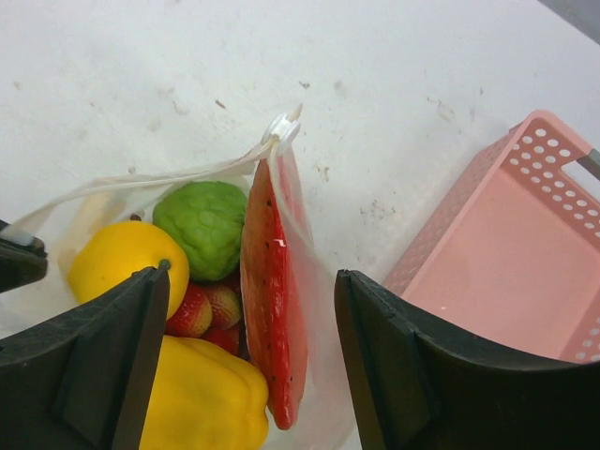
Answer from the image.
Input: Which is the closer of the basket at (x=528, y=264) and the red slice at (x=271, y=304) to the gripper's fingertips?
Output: the red slice
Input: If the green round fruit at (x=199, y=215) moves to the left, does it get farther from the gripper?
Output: yes
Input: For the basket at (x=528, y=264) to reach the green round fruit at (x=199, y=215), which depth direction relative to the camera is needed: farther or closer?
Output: closer
